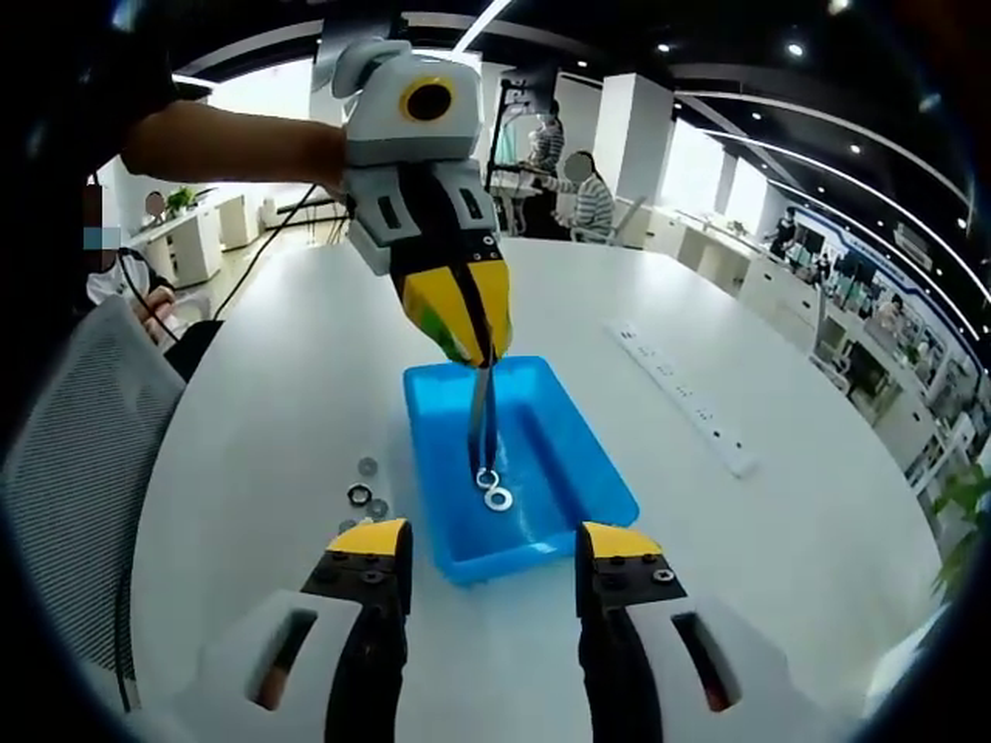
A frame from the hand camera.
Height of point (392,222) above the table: 0.178 m
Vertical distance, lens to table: 0.213 m
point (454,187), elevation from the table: 0.192 m
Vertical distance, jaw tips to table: 0.087 m
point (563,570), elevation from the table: 0.000 m
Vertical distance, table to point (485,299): 0.150 m
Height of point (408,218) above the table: 0.179 m
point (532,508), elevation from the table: 0.000 m
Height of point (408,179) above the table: 0.196 m
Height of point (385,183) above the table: 0.195 m
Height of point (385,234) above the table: 0.174 m
